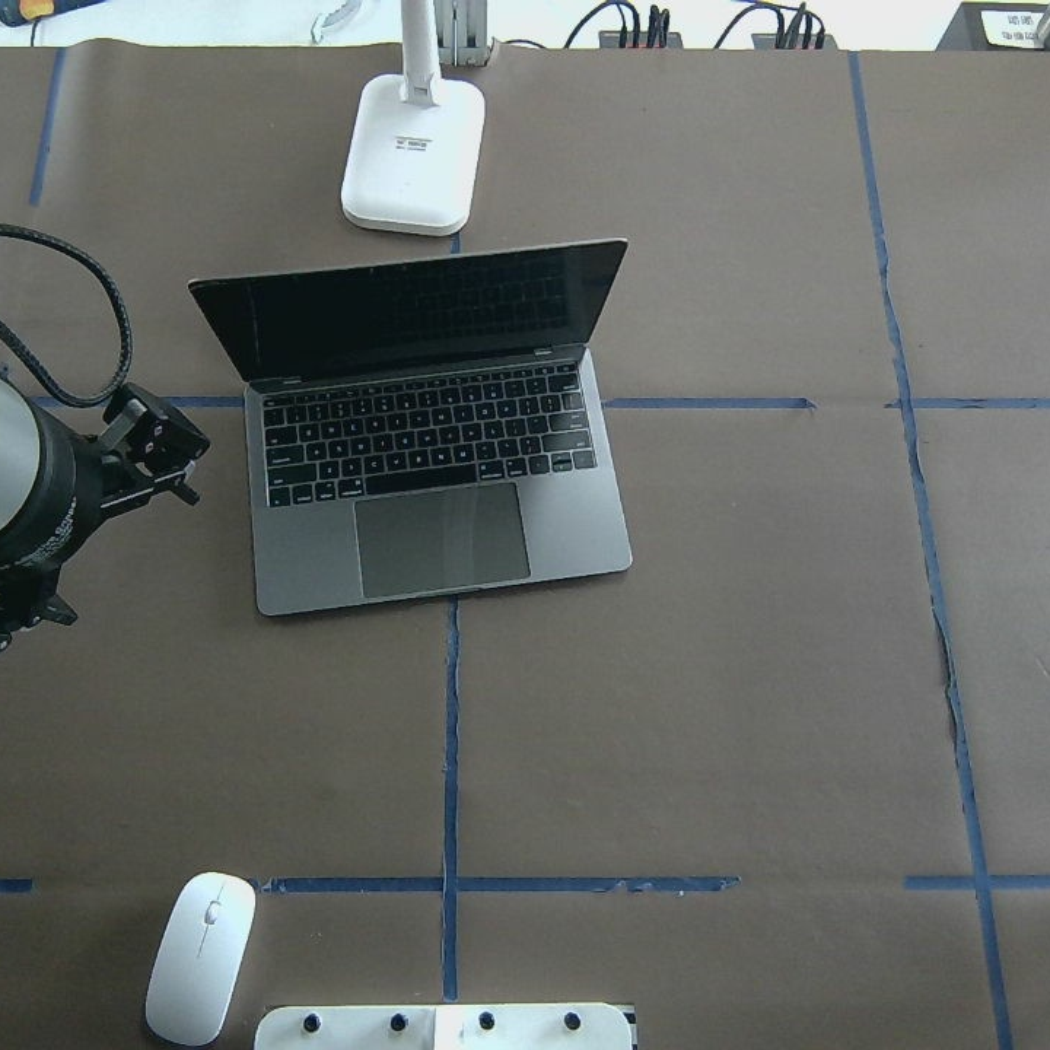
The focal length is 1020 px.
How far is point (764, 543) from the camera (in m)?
0.85
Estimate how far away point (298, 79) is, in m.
1.02
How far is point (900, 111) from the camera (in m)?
1.02
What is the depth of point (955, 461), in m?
0.89
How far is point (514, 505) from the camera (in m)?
0.85
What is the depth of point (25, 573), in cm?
43.7
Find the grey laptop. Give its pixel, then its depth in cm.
(337, 368), 89.5 cm
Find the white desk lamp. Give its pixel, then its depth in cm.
(411, 161), 96.6 cm
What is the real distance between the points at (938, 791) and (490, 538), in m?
0.40
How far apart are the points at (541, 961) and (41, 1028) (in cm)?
35.6
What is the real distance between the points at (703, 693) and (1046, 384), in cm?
42.6
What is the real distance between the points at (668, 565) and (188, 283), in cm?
48.7
